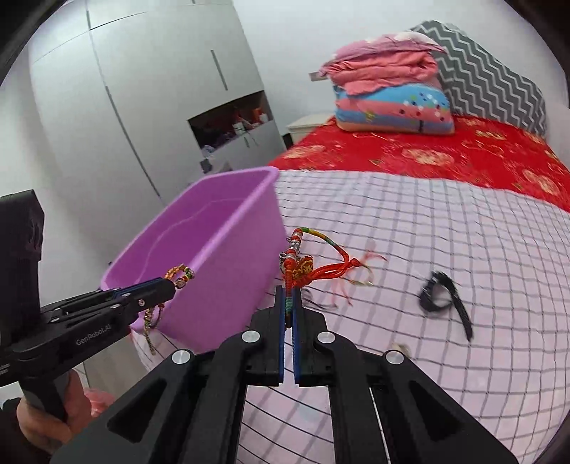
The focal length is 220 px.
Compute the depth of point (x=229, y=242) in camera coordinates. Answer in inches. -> 11.9in.
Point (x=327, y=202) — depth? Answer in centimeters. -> 59.3cm.
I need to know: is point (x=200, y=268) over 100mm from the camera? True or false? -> True.
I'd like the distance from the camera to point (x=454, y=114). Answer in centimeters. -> 102.5cm.
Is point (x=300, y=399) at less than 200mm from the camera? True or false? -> False.
